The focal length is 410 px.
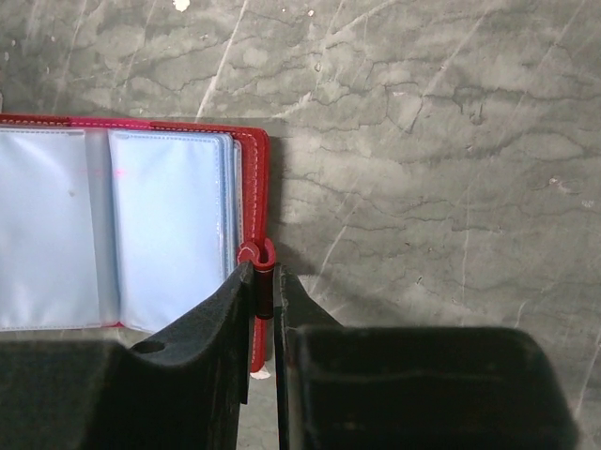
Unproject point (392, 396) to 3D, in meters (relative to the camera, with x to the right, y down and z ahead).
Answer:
(0.007, 0.013, 0.031)

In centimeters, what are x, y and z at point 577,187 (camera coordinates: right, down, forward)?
(8.3, -1.1, 12.5)

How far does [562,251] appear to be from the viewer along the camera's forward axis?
130mm

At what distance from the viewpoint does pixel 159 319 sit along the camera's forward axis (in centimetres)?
18.1

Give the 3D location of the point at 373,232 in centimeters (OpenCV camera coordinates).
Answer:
(2.6, 0.3, 15.1)

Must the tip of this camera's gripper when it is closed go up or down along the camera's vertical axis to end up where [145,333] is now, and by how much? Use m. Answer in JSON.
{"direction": "down", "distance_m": 0.036}

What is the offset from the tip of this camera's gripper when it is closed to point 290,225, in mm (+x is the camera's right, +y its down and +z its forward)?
(9, -18, 13)

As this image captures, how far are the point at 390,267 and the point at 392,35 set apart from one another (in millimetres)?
80

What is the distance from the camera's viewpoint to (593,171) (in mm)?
123

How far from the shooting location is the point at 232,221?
15.7 cm

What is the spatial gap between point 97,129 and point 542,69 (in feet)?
0.532

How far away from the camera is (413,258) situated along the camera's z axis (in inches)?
5.81

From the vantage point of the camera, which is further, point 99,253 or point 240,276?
point 99,253

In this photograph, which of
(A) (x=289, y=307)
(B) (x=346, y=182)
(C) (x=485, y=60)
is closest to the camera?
(A) (x=289, y=307)

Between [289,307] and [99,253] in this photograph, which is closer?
[289,307]

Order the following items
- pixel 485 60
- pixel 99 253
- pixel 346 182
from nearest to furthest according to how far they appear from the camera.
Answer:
1. pixel 485 60
2. pixel 346 182
3. pixel 99 253

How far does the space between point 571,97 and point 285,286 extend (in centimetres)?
9.9

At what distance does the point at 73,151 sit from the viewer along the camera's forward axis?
164 millimetres

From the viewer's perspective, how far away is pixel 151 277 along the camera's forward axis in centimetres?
17.6

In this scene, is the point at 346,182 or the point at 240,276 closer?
the point at 240,276

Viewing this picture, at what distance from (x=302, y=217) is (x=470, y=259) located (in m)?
0.062

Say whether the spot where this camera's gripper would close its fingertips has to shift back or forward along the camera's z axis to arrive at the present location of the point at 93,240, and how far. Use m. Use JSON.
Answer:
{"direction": "forward", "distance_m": 0.026}

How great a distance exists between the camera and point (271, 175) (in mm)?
160

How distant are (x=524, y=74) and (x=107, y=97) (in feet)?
0.547

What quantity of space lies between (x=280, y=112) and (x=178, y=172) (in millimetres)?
46

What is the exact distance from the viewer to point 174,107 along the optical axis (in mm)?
170

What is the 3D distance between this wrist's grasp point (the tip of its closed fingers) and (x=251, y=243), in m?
0.016
